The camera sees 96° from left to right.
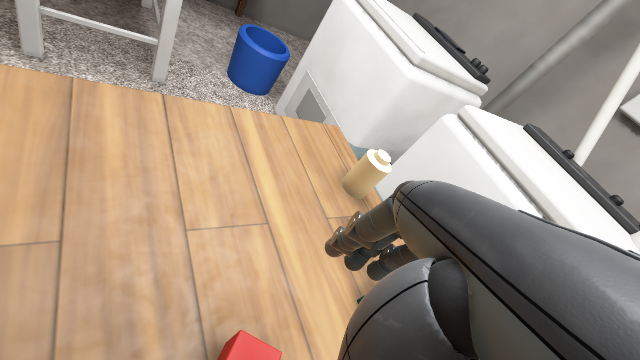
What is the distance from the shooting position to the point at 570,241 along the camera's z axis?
0.218ft

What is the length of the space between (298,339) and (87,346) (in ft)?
0.70

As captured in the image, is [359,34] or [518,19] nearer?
[359,34]

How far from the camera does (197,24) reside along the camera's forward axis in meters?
2.33

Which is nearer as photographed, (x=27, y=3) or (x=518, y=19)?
(x=27, y=3)

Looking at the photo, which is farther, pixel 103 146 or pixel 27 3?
pixel 27 3

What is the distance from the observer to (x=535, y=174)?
891mm

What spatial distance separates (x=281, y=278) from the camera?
401 millimetres

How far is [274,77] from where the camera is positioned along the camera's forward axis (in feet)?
6.82

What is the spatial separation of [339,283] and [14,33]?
1.96 metres

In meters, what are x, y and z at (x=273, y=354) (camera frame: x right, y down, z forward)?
(-0.046, 0.174, 0.288)

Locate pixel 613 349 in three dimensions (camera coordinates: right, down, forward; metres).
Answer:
(0.047, 0.027, 0.046)

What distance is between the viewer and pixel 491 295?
6.6 cm

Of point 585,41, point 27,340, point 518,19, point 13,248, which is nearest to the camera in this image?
point 27,340

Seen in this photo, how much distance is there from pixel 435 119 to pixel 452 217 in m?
1.61

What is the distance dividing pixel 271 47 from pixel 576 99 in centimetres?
198.0

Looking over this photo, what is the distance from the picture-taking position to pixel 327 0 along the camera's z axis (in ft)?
10.25

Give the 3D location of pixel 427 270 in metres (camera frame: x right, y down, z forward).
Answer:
(0.032, 0.027, 0.085)

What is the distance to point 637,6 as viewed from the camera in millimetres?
1473

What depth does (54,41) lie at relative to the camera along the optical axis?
1.48m

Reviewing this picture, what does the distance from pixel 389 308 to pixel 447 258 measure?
2.5 cm

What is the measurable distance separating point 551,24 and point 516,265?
7.757 ft

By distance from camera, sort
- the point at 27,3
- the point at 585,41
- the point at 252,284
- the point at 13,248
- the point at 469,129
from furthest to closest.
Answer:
the point at 585,41
the point at 27,3
the point at 469,129
the point at 252,284
the point at 13,248
